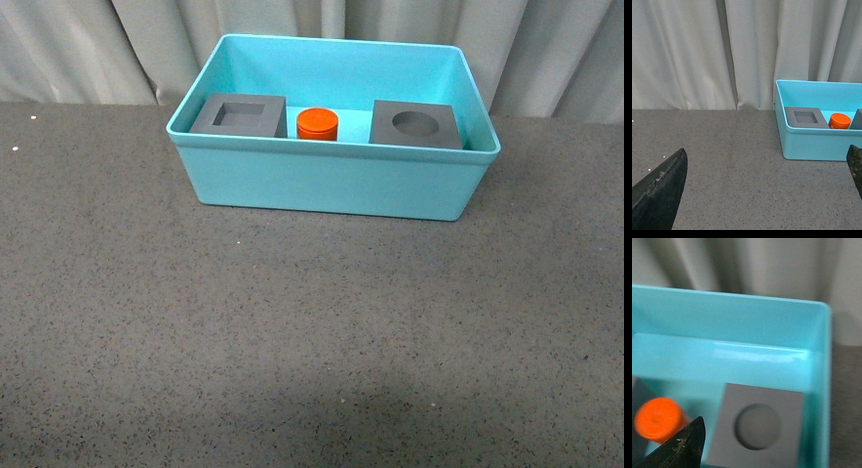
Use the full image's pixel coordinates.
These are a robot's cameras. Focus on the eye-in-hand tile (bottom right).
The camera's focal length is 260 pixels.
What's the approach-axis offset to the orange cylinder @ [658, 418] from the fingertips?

12.7 cm

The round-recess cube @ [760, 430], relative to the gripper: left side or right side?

Left

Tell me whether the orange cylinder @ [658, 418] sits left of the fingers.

Yes

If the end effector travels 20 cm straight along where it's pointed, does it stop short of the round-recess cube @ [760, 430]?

No

